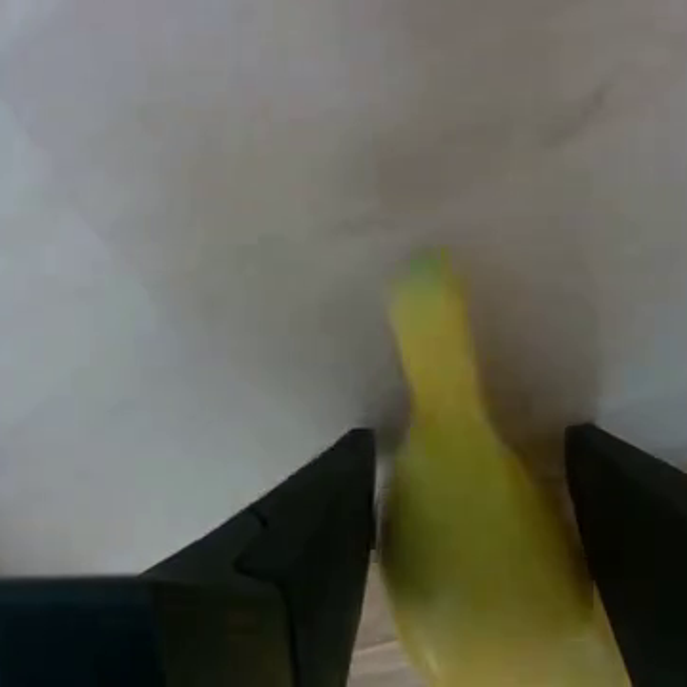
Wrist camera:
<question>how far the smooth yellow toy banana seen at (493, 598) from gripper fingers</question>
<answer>24 mm</answer>
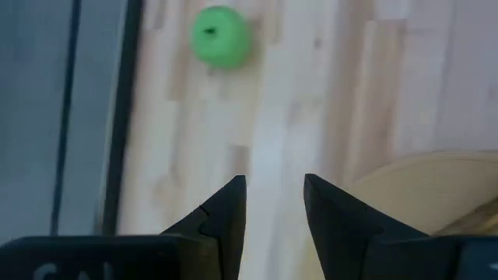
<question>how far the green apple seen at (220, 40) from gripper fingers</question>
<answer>252 mm</answer>
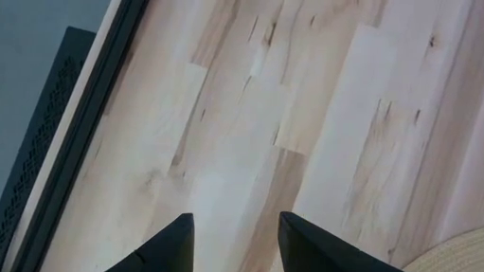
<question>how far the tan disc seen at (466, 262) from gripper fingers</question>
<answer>283 mm</answer>
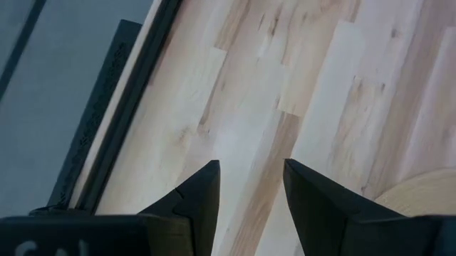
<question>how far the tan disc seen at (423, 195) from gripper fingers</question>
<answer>285 mm</answer>
